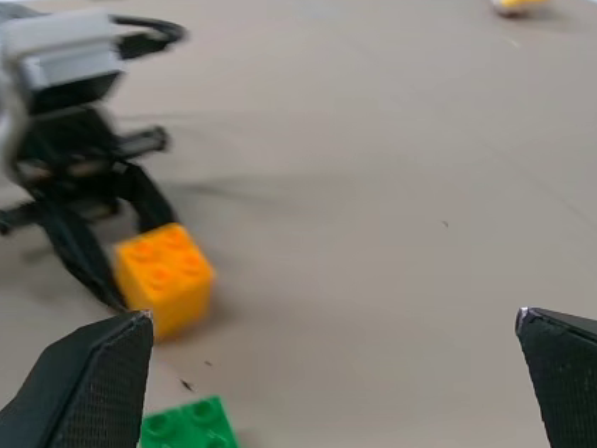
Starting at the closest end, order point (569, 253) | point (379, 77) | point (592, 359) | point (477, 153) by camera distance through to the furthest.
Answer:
point (592, 359) < point (569, 253) < point (477, 153) < point (379, 77)

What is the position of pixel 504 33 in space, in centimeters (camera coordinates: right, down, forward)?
(22.4, -20.7, 63.5)

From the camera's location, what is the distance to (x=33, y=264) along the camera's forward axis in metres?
0.29

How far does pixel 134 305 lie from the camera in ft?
0.82

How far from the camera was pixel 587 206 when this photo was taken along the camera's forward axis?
0.36 m

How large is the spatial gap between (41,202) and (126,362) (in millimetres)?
231

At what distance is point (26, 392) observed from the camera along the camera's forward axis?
0.218 feet

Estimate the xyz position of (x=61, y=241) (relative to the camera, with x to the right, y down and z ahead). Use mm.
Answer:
(-116, 9, 270)

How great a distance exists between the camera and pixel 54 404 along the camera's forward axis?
63mm

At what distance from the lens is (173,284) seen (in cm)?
23.8

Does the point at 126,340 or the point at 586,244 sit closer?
the point at 126,340

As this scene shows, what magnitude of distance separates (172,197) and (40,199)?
79 millimetres

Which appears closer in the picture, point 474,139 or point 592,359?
point 592,359

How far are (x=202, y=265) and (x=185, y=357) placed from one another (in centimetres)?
4.1

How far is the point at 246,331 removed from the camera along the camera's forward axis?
257 mm

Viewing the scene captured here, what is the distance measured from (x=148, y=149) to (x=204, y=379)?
14.5cm

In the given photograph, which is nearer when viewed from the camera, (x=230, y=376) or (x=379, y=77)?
(x=230, y=376)

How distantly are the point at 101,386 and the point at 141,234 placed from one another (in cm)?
24.0

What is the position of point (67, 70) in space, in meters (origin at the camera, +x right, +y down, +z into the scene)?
(-0.098, -0.065, 0.240)

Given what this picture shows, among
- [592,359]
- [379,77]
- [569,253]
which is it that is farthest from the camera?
[379,77]

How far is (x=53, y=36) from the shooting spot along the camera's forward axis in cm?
23.7

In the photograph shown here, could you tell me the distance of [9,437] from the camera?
5.9 centimetres

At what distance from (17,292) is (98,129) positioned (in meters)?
0.09
